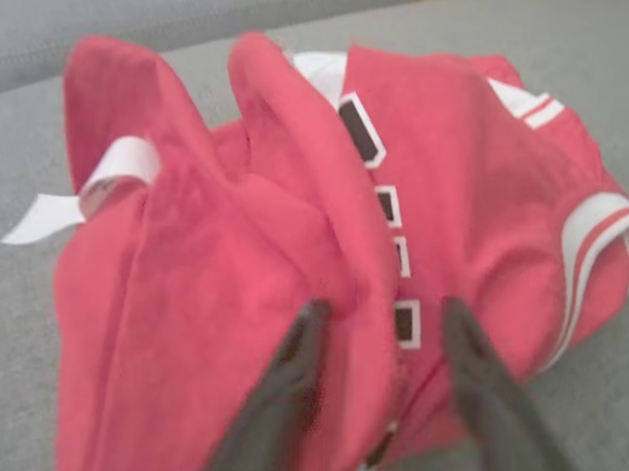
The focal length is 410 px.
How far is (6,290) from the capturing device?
17.9 cm

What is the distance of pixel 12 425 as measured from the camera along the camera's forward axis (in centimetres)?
14.0

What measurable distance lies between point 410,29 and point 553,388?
1.055 ft

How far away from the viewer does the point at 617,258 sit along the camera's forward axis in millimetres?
130

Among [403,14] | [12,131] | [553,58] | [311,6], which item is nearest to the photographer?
[12,131]

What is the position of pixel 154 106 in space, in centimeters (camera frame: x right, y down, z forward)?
(-5.3, -4.4, 15.1)

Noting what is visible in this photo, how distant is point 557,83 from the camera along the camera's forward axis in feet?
0.884

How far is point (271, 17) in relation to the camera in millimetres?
520

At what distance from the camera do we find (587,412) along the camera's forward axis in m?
0.127

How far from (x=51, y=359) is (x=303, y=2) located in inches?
20.15

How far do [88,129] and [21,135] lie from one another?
0.139m

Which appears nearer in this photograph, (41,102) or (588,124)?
(588,124)

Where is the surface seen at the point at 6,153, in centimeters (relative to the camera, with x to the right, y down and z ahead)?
(-16.9, -4.5, 25.3)

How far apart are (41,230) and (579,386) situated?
23.5cm

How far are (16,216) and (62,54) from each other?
33.0 centimetres

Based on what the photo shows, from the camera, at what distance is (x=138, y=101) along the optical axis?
153mm

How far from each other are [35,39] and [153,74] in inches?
16.37

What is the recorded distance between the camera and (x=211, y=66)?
12.44 inches

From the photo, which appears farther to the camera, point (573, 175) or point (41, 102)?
point (41, 102)

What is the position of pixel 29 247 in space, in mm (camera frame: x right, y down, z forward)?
(-123, 6, 195)

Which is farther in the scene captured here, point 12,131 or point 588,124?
point 12,131

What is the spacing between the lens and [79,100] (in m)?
0.158

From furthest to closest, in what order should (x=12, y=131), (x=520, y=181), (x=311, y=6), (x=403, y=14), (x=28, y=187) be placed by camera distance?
(x=311, y=6) → (x=403, y=14) → (x=12, y=131) → (x=28, y=187) → (x=520, y=181)
